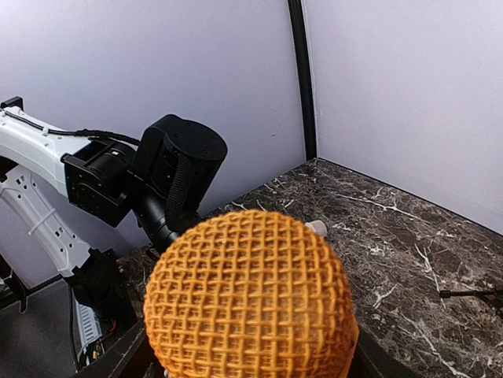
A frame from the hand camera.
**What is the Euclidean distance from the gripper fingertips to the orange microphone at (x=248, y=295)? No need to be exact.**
about 4 centimeters

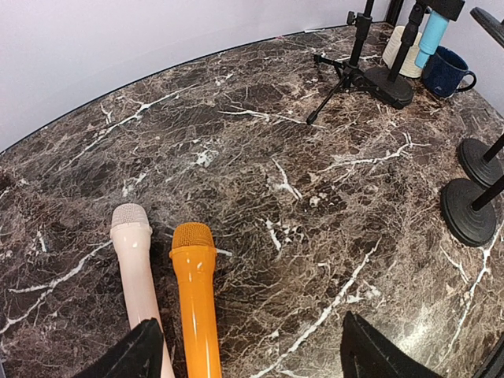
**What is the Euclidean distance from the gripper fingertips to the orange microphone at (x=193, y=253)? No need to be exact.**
about 17 centimeters

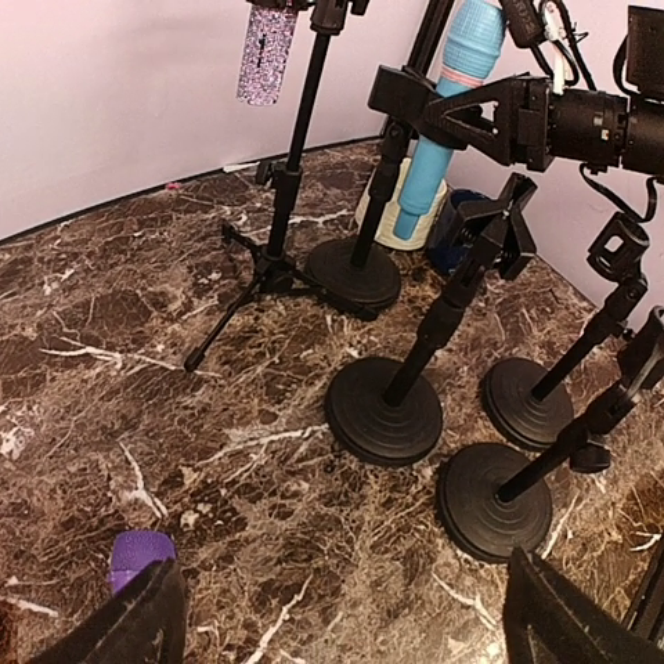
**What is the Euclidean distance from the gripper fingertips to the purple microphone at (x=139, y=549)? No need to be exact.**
about 22 centimeters

